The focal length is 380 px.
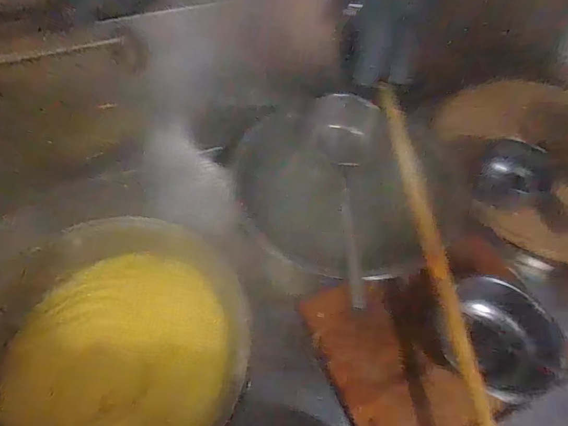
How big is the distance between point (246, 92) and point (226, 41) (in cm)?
11.7

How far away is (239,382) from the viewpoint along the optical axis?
0.649 m

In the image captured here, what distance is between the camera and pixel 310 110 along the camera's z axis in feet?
3.028

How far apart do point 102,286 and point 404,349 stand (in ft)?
2.019

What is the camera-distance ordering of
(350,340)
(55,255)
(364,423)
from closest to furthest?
(364,423) < (350,340) < (55,255)

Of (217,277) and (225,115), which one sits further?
(225,115)

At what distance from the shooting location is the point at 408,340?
2.269ft

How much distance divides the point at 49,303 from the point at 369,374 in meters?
0.640

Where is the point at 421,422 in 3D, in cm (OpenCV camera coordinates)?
(23.0, 35.1, 63.9)

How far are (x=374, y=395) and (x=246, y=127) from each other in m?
0.601

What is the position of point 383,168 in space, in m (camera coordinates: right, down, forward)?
(0.220, -0.099, 0.842)

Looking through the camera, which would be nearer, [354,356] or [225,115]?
[354,356]

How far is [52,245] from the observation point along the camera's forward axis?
0.800 meters

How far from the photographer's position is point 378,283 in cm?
73.1

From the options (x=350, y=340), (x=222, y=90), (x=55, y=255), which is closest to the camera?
(x=350, y=340)

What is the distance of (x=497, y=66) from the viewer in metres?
0.838

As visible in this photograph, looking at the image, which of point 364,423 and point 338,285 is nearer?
point 364,423

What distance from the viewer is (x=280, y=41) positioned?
2.867 ft

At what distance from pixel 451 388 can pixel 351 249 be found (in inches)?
11.88

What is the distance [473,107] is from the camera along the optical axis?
2.888 feet

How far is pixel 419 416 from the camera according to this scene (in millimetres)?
644

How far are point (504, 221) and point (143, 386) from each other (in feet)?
2.647

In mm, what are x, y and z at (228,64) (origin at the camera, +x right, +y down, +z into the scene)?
(-128, -342, 886)
